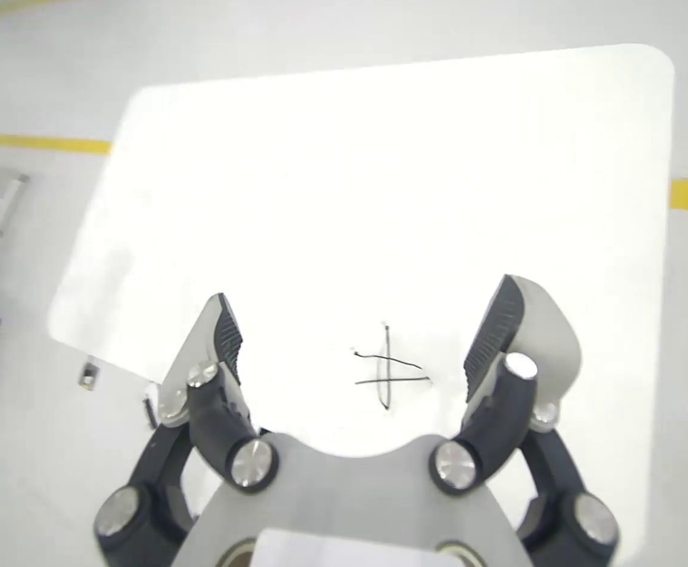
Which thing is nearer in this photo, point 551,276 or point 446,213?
point 551,276

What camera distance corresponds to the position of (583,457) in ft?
0.88

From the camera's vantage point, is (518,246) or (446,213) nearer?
(518,246)

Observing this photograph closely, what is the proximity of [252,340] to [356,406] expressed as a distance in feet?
0.62

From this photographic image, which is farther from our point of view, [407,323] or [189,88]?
[189,88]

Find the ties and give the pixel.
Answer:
[387,372]

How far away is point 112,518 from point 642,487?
0.41m

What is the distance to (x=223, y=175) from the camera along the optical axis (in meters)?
0.50

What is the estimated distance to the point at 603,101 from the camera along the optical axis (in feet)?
1.00

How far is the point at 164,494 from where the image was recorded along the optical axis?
73 mm

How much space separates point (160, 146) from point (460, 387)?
2.351 feet

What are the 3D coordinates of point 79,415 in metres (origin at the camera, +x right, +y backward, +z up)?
(-0.532, -0.583, -0.266)

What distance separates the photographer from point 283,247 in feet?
1.43

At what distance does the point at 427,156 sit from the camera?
371 millimetres

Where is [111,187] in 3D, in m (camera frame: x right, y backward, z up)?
(-0.504, -0.607, 0.210)

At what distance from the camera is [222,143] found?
51.7 centimetres

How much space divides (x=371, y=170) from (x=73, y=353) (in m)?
0.72

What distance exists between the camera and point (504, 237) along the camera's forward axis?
1.064 feet
